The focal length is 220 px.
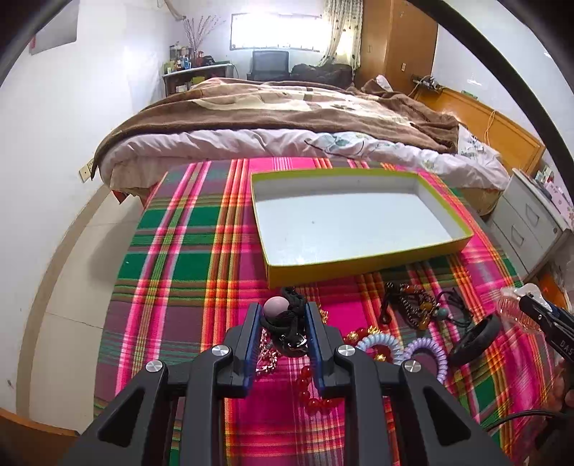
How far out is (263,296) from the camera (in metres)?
0.192

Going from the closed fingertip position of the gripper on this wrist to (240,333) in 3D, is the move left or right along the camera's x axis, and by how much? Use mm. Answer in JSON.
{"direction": "left", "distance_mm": 19}

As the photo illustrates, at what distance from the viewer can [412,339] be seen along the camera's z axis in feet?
0.545

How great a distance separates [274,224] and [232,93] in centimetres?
107.7

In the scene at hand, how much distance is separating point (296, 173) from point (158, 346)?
0.836 ft

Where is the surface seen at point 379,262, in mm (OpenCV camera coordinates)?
(91, 11, 198)

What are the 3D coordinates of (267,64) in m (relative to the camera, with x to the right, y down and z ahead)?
(-0.199, -2.163, 1.879)

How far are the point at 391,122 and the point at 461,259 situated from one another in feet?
3.181

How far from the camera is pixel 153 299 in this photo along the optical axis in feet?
0.586

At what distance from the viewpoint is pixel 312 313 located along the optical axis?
0.106 m

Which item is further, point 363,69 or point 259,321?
point 363,69

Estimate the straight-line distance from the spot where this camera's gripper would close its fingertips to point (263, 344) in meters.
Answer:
0.051

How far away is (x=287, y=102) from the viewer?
0.879m

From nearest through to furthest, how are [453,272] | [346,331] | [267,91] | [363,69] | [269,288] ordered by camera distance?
1. [346,331]
2. [269,288]
3. [453,272]
4. [267,91]
5. [363,69]

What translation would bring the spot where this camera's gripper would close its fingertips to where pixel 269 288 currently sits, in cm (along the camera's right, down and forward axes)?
(-1.3, -0.1, 6.4)

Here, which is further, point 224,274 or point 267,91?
point 267,91

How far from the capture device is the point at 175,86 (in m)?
1.744

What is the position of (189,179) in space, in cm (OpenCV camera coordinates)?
(-15.0, -11.2, 31.4)

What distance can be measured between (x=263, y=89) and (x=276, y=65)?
4.798 ft

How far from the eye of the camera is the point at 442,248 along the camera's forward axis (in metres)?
0.211

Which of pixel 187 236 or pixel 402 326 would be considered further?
pixel 187 236

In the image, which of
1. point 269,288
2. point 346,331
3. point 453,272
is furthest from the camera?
point 453,272

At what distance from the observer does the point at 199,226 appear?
0.246 m

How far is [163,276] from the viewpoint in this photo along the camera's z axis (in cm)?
19.6

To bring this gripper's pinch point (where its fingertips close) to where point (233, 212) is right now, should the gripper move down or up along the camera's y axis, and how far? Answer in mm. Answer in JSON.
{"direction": "up", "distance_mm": 82}

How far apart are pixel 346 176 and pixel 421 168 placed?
1.801 feet

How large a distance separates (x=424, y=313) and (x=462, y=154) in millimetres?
1148
